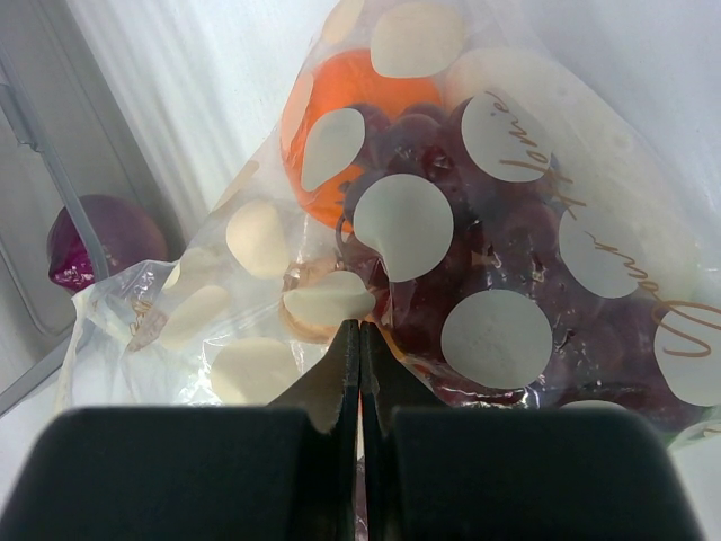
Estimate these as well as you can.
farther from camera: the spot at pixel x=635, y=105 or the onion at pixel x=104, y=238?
The onion at pixel x=104, y=238
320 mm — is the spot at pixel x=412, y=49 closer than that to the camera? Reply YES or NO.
YES
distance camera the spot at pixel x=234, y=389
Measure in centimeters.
15.2 cm
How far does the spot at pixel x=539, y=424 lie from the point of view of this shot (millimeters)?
34 mm
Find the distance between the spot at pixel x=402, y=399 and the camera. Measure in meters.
0.083 m
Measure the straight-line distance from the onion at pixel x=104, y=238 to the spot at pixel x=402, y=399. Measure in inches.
8.2 in
